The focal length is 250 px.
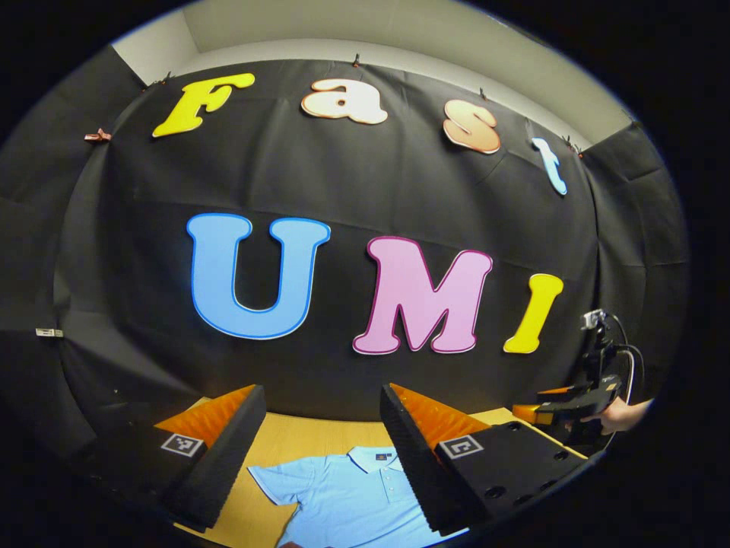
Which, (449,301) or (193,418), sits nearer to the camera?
(193,418)

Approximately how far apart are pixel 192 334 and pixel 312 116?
0.723 meters

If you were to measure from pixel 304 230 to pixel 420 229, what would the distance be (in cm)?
26.3

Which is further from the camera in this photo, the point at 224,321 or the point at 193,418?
the point at 224,321

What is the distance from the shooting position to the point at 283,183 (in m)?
0.498

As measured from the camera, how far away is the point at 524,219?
23.01 inches

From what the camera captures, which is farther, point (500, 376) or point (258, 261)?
point (500, 376)

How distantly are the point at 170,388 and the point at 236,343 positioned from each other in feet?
1.088

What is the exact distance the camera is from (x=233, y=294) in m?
0.480

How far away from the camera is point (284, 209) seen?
49.9 cm

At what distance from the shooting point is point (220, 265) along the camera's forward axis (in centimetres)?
46.8

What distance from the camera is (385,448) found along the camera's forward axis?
487mm

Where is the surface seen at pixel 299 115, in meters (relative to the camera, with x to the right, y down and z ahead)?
(-0.153, -0.491, 0.510)

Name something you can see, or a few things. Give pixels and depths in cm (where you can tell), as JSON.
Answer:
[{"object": "light blue polo shirt", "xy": [347, 494]}, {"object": "wooden table", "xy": [289, 441], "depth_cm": 46.9}]

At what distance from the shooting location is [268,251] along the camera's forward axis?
494 millimetres

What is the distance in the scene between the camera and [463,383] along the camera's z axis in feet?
2.023

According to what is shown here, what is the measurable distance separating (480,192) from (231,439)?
2.304ft

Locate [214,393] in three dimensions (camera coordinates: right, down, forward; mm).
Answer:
(-424, 399, 526)
